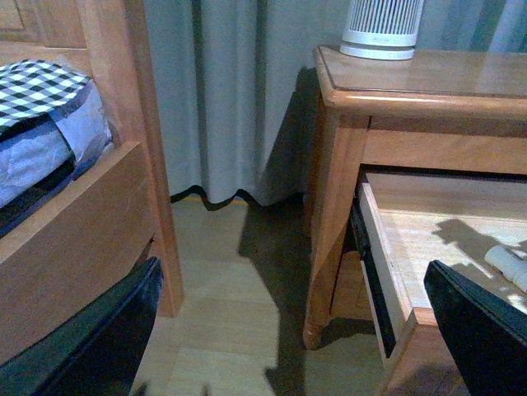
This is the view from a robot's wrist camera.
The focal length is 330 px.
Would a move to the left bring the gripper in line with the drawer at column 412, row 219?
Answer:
No.
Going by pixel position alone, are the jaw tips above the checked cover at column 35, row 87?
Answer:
No.
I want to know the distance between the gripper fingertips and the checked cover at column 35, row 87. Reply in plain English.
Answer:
approx 16.0 inches
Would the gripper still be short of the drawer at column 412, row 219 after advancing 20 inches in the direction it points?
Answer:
No.
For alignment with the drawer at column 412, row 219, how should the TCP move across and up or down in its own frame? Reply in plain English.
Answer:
You'd move 6.4 inches right and 5.2 inches down.
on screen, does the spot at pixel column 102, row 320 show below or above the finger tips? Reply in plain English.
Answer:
The spot at pixel column 102, row 320 appears below the finger tips in the 2D image.
